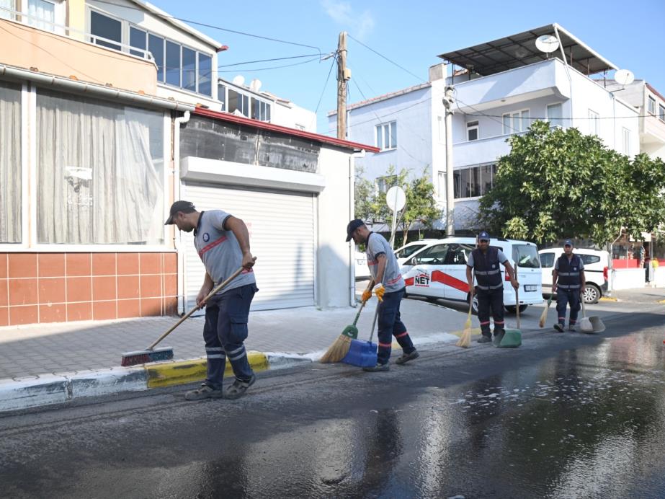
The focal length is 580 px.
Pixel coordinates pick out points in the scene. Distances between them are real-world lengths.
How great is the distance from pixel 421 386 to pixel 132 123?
6355mm

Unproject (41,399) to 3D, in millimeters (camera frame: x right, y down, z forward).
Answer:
(-2628, 1356, 5215)

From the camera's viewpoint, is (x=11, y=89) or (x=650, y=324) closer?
(x=11, y=89)

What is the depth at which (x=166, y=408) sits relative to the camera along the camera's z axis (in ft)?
16.5

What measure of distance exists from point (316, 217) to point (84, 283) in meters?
4.97

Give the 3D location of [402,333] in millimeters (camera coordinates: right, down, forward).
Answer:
(866, 1039, 7138)

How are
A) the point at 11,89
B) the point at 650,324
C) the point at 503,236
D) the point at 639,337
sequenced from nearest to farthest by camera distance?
the point at 11,89, the point at 639,337, the point at 650,324, the point at 503,236

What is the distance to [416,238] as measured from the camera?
87.7ft

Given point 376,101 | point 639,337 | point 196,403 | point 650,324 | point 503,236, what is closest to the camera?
point 196,403

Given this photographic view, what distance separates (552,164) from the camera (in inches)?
787

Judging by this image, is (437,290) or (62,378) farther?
(437,290)

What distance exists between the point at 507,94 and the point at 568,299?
16821mm

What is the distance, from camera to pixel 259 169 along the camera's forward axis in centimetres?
1068

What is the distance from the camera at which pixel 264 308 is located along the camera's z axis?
1120 centimetres

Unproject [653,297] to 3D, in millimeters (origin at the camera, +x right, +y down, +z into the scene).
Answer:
(11458, 1708, 20527)

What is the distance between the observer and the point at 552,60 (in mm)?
23519

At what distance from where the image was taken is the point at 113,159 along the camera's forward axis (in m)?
9.16

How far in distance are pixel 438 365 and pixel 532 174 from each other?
15.0 meters

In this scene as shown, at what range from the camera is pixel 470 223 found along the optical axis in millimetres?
25762

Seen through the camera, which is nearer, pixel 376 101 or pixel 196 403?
pixel 196 403

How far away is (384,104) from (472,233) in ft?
25.7

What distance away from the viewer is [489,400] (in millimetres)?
5363

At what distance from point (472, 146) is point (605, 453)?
24134mm
